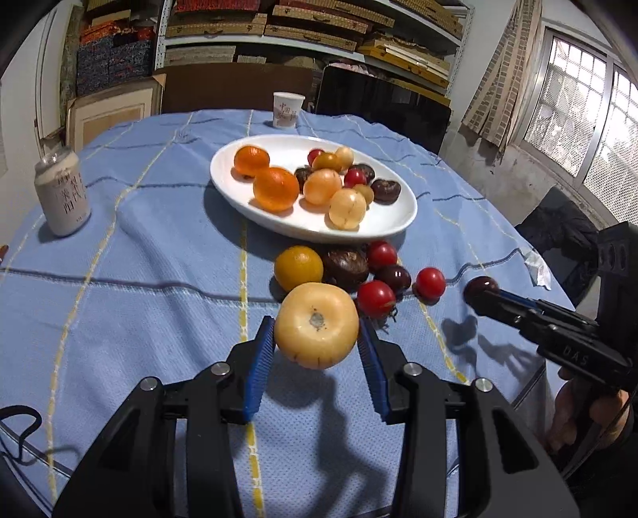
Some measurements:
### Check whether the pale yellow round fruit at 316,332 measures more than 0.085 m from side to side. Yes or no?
no

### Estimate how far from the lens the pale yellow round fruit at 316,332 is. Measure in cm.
10.5 cm

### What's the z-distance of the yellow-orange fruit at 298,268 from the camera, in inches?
6.8 in

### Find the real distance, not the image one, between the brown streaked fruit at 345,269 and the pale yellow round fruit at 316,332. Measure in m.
0.096 m

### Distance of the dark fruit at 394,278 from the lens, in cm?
19.6 cm

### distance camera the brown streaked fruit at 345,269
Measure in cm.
19.5 cm

